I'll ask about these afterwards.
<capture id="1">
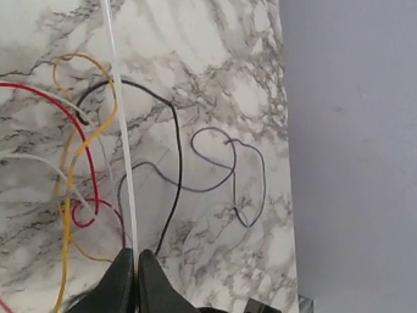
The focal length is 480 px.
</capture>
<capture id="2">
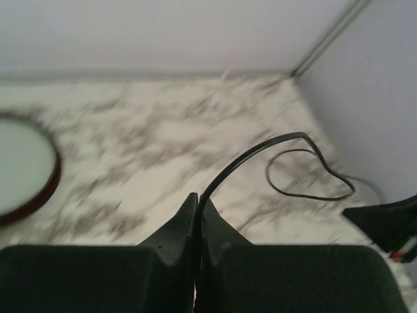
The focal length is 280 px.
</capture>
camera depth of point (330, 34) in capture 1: 78.1 centimetres
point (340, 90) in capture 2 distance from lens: 83.6 centimetres
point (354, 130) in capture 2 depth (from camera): 82.0 centimetres
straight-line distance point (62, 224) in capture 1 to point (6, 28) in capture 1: 12.8 centimetres
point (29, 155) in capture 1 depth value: 28.8 centimetres
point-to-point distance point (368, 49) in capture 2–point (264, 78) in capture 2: 27.5 centimetres
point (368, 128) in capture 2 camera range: 78.5 centimetres
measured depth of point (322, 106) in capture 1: 79.5 centimetres
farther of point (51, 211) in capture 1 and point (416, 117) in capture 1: point (416, 117) in capture 1
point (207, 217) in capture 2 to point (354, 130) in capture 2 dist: 83.3 centimetres
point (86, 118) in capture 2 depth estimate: 54.8 centimetres
